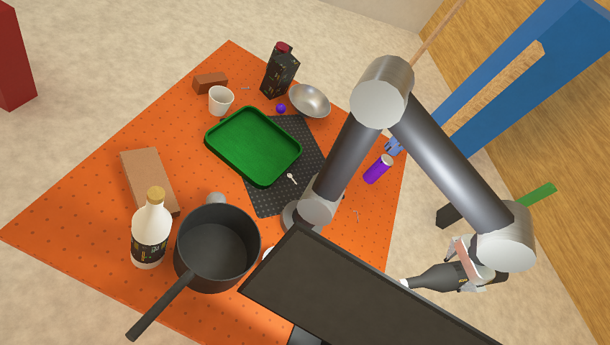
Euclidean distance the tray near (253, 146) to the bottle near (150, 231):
54.7 centimeters
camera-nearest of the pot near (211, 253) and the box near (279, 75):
The pot
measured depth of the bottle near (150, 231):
65.3 centimeters
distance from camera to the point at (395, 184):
134.0 centimeters
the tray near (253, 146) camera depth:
114.4 centimeters
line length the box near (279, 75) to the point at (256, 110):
15.3 centimeters
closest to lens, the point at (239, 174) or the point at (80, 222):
The point at (80, 222)
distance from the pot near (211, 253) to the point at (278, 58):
73.2 centimeters
